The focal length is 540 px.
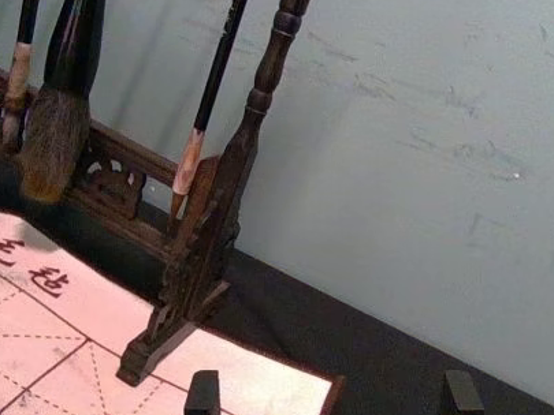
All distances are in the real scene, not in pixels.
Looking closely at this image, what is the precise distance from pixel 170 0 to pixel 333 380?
0.300 metres

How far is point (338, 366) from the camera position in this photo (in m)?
0.363

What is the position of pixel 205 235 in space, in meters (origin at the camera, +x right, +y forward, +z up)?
(-0.038, 0.295, -0.015)

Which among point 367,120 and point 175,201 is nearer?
point 175,201

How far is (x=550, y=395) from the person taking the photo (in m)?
0.407

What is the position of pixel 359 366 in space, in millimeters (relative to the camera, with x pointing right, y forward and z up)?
(57, 370, -111)

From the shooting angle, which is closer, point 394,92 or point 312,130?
point 394,92

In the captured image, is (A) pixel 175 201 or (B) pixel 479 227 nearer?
(A) pixel 175 201

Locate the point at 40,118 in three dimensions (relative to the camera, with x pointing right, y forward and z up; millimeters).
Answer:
(-128, 299, 48)

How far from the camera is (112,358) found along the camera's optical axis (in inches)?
12.13

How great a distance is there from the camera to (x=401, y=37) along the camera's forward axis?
0.365 m

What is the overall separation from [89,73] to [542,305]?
345 mm

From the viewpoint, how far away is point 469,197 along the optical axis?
0.382 meters

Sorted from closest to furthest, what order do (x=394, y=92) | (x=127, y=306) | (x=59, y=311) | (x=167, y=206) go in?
1. (x=59, y=311)
2. (x=127, y=306)
3. (x=394, y=92)
4. (x=167, y=206)

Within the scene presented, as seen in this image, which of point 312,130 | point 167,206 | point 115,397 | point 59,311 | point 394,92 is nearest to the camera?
point 115,397

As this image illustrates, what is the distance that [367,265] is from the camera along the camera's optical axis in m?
0.424

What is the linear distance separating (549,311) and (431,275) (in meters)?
0.090

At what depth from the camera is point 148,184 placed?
45.2 cm

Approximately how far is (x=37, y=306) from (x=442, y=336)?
29.4cm

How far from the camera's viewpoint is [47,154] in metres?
0.305

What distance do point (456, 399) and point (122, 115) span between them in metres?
0.378

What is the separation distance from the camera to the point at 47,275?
1.123 ft

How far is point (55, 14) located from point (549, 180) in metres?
0.404
